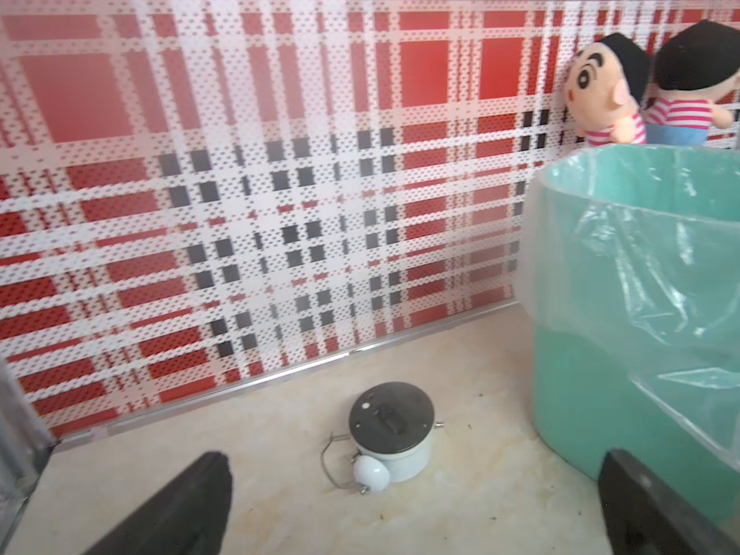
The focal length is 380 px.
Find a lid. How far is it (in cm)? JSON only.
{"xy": [392, 412], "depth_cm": 39.3}
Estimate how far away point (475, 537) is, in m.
0.333
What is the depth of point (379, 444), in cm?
36.3
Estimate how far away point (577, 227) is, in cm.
27.6
